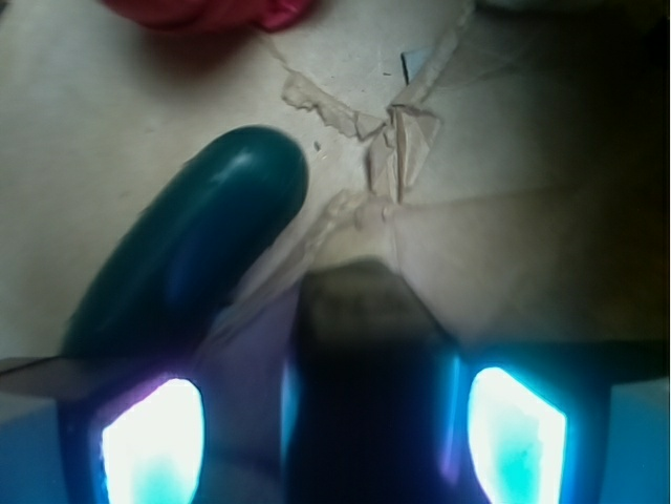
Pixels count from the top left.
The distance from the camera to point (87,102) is 7.9cm.
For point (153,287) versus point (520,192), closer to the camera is point (153,287).
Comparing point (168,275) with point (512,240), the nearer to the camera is point (168,275).
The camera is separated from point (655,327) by 8.4cm.
